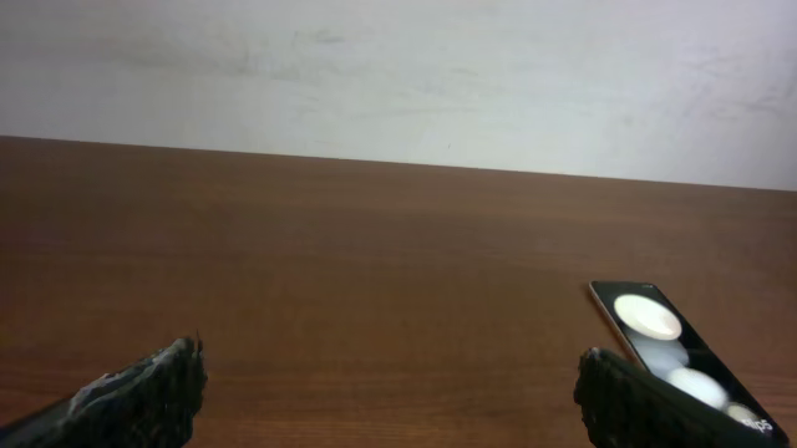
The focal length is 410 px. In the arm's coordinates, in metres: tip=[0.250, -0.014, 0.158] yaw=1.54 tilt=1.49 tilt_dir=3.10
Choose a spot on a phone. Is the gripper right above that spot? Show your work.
Phone: at (663, 341)
Where the gripper would land: below the image
Gap right in the image ≈ 0.241 m
Gap up in the image ≈ 0.177 m
Image right, in the arm's axes = (cos(yaw), sin(yaw)) = (cos(1.54), sin(1.54)) = (0.031, 1.000)
Image up, in the arm's axes = (-sin(yaw), cos(yaw)) = (-1.000, 0.031)
Move = gap right · image right + gap up · image up = 0.241 · (0.031, 1.000) + 0.177 · (-1.000, 0.031) = (-0.170, 0.246) m
Goal = tip + move = (0.250, -0.014) + (-0.170, 0.246) = (0.080, 0.232) m
Distance to move = √((-0.170)² + 0.246²) = 0.299 m
Lined up (within 0.02 m)? 0.299 ≥ 0.02, so no
